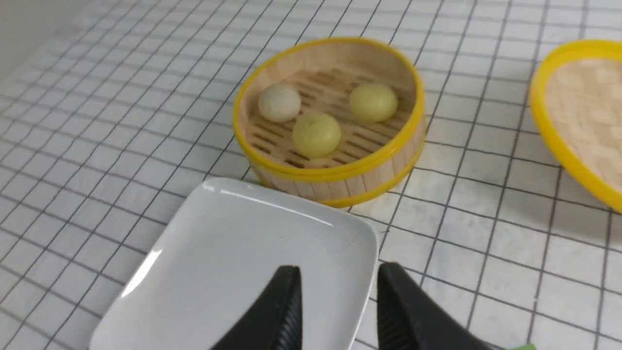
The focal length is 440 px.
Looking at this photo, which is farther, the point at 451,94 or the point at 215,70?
the point at 215,70

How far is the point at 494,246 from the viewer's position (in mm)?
422

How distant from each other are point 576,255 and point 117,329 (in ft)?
1.466

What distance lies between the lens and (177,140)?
0.630 m

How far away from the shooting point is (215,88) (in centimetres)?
67.3

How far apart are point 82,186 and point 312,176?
1.238 ft

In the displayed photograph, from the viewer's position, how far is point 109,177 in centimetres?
62.4

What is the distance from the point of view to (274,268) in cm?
45.6

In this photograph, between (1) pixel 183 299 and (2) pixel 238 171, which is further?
(2) pixel 238 171

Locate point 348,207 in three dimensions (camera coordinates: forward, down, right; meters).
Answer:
(0.489, 0.027, 0.031)

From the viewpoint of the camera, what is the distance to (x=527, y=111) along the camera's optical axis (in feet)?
1.659

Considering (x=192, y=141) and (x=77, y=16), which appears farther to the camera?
(x=77, y=16)

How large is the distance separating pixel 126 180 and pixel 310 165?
0.935ft

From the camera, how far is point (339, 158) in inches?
19.32

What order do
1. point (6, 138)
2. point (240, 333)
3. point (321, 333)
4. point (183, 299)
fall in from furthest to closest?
point (6, 138), point (183, 299), point (321, 333), point (240, 333)

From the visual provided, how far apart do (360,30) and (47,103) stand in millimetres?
560

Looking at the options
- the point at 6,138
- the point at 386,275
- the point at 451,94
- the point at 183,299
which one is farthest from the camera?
the point at 6,138

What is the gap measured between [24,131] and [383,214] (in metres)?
0.644

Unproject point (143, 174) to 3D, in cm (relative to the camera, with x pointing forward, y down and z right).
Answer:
(60.9, -1.2, -24.4)

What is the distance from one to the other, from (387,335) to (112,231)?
1.775 feet

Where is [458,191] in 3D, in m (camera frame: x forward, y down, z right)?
(0.466, 0.009, 0.146)

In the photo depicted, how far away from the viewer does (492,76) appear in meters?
0.550

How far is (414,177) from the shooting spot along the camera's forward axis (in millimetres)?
491
